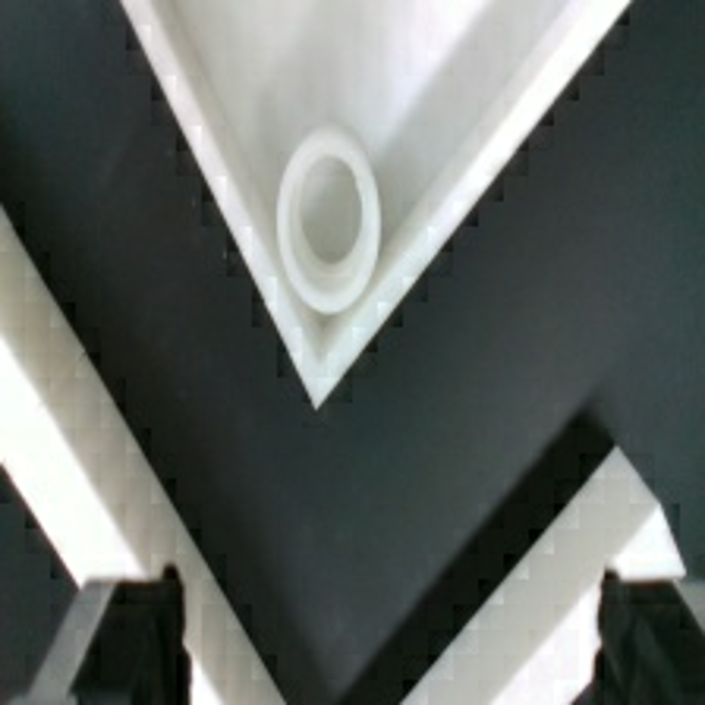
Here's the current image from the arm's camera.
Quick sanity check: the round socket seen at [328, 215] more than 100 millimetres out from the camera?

Yes.

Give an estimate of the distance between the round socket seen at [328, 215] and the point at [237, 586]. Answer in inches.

About 3.7 inches.

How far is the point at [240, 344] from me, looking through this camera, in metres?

About 0.190 metres.

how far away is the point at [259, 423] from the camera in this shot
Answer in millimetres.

About 195 millimetres.

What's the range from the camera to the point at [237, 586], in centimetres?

About 20.6 centimetres.

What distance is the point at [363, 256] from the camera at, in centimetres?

About 16.0 centimetres.

